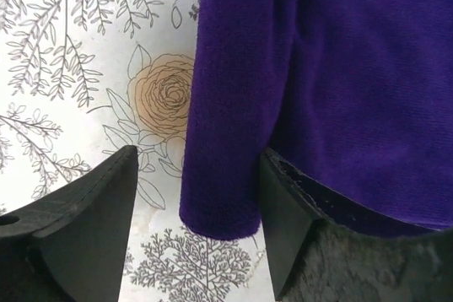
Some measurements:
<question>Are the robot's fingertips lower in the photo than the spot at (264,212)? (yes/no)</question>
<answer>no</answer>
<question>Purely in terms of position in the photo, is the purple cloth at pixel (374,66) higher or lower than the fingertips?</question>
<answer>higher</answer>
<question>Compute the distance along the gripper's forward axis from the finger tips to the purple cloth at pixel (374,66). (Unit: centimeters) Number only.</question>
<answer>3.4</answer>
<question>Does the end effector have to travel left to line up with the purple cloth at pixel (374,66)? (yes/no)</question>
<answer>no</answer>
